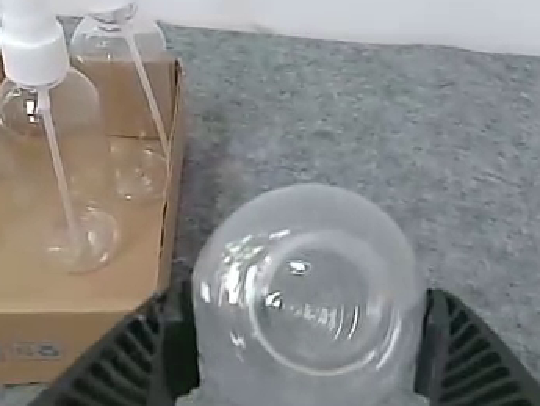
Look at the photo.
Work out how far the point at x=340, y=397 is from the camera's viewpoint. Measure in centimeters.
I'd estimate 12.6 cm.

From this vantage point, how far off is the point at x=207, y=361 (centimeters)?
Close to 12.8 cm.

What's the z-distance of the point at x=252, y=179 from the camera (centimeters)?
The camera is 37.6 cm from the point at x=252, y=179.

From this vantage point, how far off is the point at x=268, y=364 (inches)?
I'd estimate 4.9 in.

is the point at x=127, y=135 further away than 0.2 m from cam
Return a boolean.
True

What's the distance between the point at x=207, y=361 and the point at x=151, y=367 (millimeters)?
About 21 mm.

